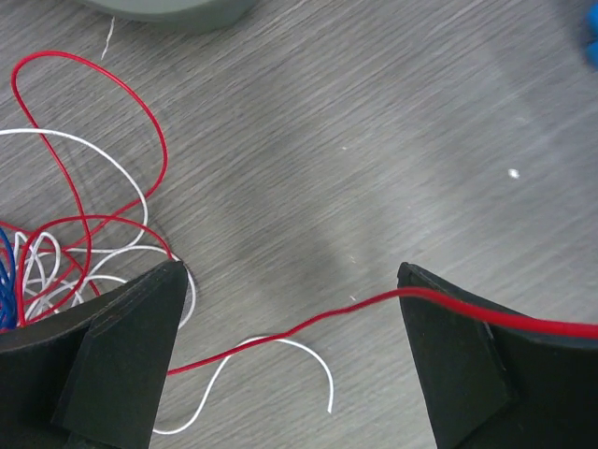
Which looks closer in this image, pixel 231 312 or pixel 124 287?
pixel 124 287

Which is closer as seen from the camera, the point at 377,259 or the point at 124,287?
the point at 124,287

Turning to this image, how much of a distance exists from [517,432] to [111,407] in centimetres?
9.1

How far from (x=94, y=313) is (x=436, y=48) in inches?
8.04

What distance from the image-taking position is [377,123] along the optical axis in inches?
7.98

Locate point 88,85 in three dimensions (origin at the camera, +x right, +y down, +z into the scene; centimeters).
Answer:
(-12.0, -8.0, 20.6)

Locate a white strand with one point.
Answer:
(325,367)

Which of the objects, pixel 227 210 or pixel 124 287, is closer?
pixel 124 287

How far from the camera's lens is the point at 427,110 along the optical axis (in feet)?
0.661

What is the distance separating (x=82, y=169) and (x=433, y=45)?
209 mm

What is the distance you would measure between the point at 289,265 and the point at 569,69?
7.36 inches

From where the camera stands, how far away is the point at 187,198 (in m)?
0.209

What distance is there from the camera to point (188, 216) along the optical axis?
21.0cm

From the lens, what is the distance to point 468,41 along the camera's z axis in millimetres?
198

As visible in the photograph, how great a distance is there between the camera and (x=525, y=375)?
0.068 m

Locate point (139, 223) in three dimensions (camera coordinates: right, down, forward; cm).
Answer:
(-9.3, -0.2, 21.1)

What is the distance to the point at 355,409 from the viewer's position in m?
0.215

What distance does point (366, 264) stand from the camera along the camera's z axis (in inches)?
8.22
